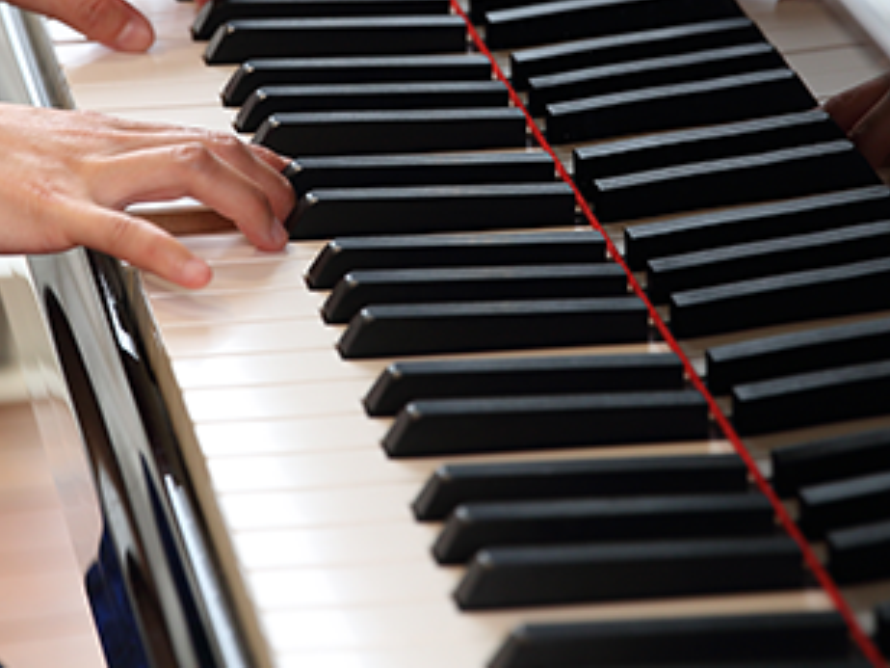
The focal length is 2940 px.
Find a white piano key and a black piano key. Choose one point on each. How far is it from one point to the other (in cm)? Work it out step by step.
White piano key: at (275, 400), depth ≈ 84.0 cm
Black piano key: at (628, 571), depth ≈ 76.3 cm
Gap in the image plane ≈ 10.2 cm
Depth gap = 84.0 - 76.3 = 7.7 cm
Total distance = √(gap in the image plane² + depth gap²) = √(10.2² + 7.7²) = 12.8 cm
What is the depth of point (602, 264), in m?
0.870
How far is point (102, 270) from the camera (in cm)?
91.4
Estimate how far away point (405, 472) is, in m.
0.808
